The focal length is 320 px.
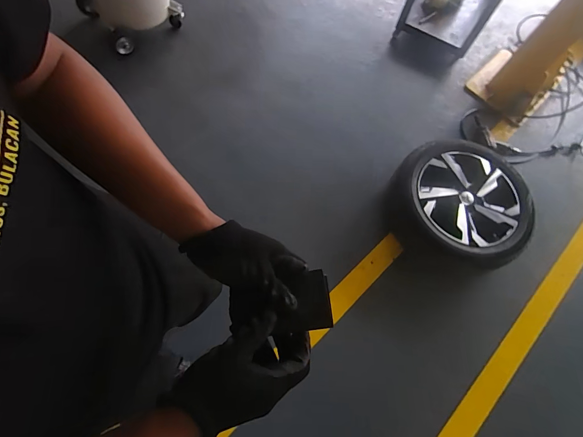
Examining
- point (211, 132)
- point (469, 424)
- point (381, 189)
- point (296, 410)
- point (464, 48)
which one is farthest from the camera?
point (464, 48)

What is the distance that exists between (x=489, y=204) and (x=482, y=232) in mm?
153

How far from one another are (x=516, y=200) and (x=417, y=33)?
1224 mm

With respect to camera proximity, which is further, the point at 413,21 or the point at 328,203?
the point at 413,21

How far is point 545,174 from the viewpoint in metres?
1.812

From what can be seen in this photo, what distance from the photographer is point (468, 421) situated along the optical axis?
1.255 m

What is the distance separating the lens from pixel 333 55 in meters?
2.020

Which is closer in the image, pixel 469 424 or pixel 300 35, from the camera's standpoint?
pixel 469 424

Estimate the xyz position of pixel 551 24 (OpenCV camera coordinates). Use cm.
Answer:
(139.8, -104.1, 174.2)

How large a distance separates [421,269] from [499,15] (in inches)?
77.51

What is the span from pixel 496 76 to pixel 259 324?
224.0 cm

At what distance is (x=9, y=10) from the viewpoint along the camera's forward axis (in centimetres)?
23.9

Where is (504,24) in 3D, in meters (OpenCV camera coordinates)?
(1.450, -1.317, 2.204)

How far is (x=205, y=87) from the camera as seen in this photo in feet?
6.193

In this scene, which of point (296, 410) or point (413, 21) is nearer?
point (296, 410)

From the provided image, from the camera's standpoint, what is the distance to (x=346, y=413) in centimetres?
110.8

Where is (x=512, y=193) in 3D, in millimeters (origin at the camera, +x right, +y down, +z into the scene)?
(1008, -116, 1482)

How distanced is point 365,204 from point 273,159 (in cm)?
55.5

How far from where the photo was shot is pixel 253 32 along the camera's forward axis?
78.88 inches

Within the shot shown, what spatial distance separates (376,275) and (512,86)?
4.521 ft

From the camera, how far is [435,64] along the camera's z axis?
1.985 metres

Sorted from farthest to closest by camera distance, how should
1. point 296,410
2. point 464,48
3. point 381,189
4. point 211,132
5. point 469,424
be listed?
point 464,48 → point 211,132 → point 381,189 → point 469,424 → point 296,410

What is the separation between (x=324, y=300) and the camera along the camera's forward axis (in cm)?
36.3
